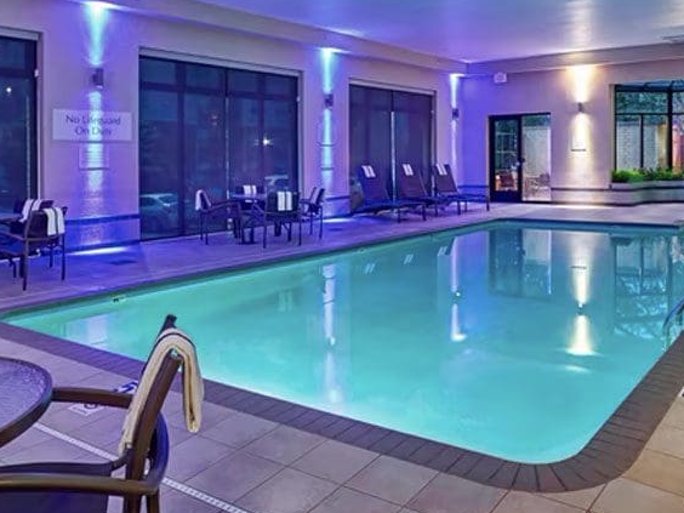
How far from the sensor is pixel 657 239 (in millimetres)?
10418

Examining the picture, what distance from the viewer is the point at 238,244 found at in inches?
399

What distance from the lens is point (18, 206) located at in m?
8.43

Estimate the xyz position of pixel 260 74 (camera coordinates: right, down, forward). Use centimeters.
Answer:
(-132, -302, 1197)

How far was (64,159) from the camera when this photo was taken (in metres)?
9.28

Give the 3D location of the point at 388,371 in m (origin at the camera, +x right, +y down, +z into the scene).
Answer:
(0.33, 0.79, 4.80)

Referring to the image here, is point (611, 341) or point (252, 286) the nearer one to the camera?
point (611, 341)

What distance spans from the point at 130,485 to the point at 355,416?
2454 millimetres

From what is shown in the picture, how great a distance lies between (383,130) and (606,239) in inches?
225

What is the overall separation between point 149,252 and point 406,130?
24.8 ft

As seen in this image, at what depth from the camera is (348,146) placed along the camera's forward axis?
13561 mm

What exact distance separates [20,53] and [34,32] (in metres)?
0.32

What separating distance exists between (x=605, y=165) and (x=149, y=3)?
10.1m

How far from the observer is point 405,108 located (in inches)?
601

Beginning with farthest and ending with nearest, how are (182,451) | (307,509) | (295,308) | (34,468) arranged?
(295,308)
(182,451)
(307,509)
(34,468)

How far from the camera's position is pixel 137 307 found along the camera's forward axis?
672cm

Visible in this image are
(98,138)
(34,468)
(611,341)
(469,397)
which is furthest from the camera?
(98,138)

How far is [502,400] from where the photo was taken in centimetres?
417

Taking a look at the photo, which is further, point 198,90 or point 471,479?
point 198,90

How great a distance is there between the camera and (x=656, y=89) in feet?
57.4

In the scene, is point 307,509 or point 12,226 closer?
point 307,509

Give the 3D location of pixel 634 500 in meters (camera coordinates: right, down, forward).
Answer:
(1.02, 0.85, 2.35)

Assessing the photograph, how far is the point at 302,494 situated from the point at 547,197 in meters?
14.9
